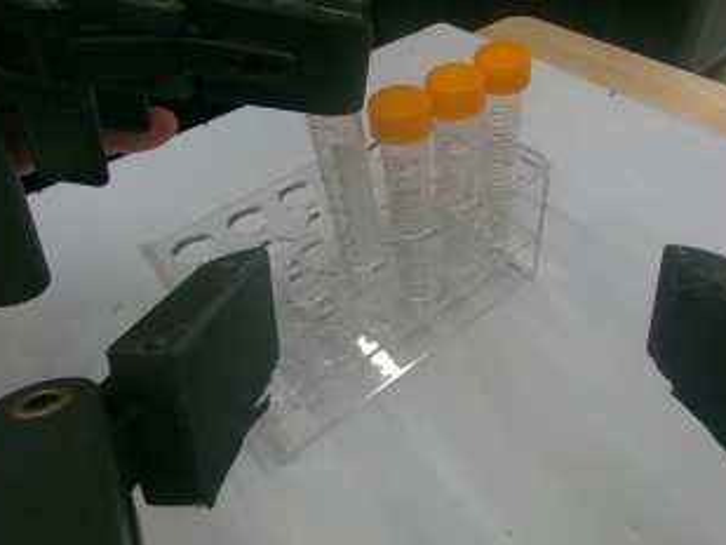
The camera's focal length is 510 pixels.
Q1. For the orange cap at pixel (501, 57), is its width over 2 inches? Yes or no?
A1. No

